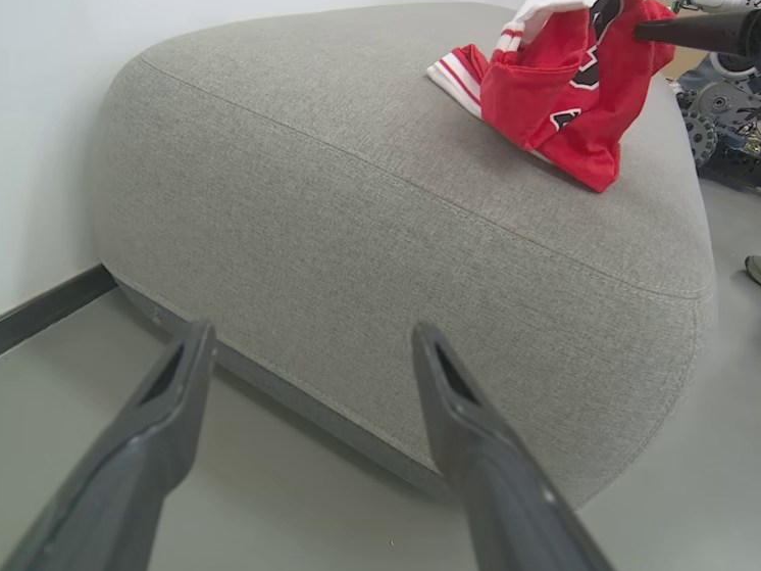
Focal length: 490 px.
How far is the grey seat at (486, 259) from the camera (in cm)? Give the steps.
Actual span ~ 50.1 cm
Edge pixels: (106, 93), (702, 353)
Span in pixels = sqrt((702 - 106)**2 + (353 - 93)**2) = 650 px
Distance = focal length * actual span / span in pixels = 490 * 50.1 / 650 = 37.8 cm
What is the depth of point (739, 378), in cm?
81.6
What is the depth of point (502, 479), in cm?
8.1
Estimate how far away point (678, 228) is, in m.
0.356
